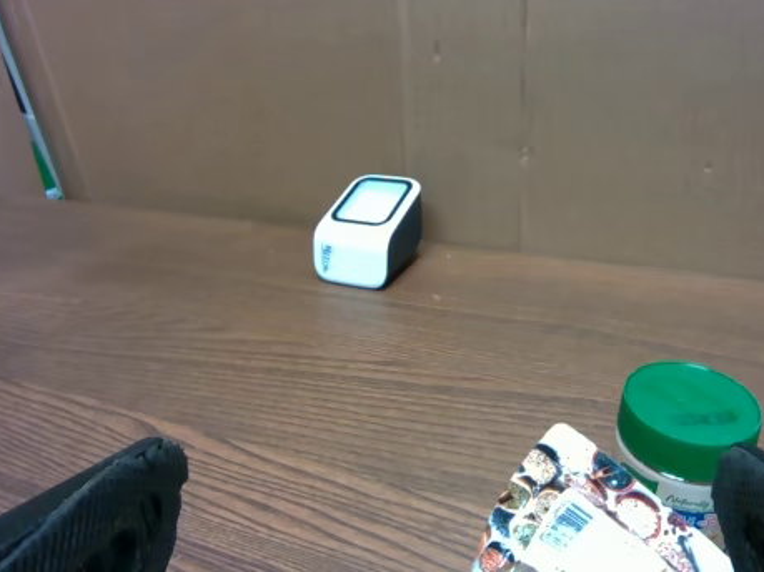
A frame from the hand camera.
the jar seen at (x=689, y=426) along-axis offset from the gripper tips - 13.0 centimeters.
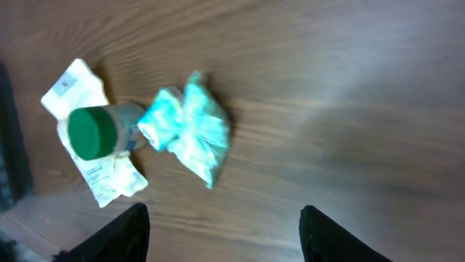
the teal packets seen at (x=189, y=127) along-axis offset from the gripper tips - 17.2 centimeters.
